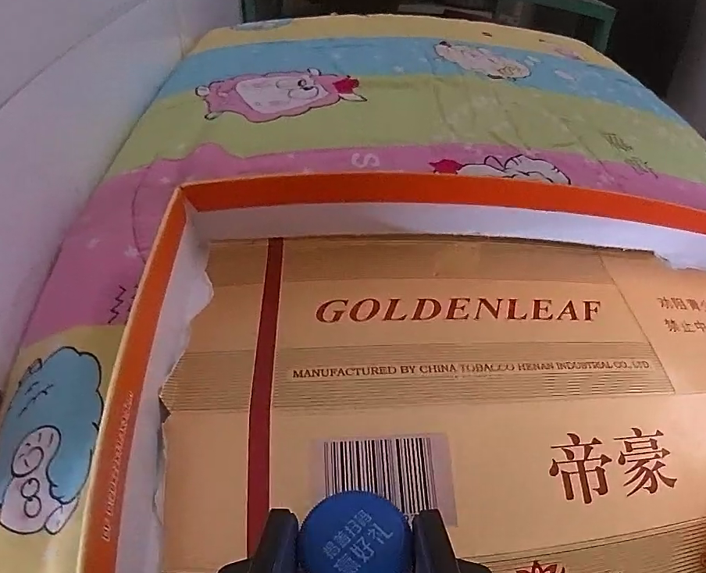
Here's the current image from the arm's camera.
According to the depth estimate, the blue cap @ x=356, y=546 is 102 mm from the camera.
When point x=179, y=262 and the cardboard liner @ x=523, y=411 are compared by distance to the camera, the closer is the cardboard liner @ x=523, y=411.
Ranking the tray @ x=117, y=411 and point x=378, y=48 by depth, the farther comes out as point x=378, y=48.
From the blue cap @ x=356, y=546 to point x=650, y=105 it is 490 mm.
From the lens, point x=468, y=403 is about 144 mm away.
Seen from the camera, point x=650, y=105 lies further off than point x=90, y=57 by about 125 mm.
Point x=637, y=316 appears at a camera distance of 179 mm.
